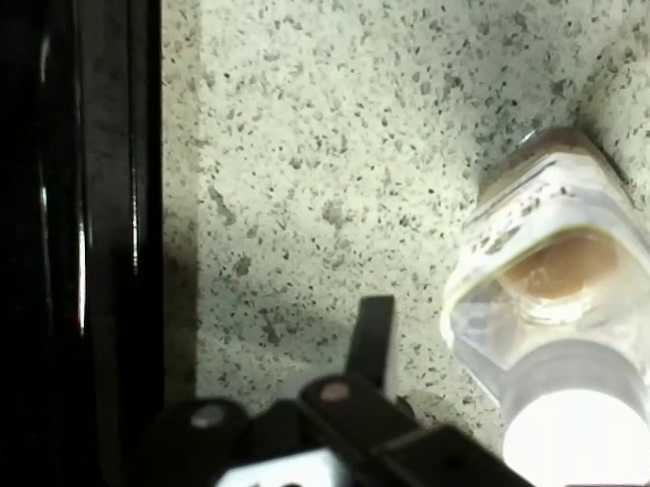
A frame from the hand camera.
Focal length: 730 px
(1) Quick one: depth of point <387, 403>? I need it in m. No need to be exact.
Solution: Point <387, 403> appears at a camera distance of 0.12 meters.
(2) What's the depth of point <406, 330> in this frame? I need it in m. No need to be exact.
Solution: The distance between the lens and point <406, 330> is 0.38 meters.
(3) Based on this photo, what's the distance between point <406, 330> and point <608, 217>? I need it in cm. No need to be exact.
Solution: In the real scene, point <406, 330> and point <608, 217> are separated by 21 centimeters, point to point.
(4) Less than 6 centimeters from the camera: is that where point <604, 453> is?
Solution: no
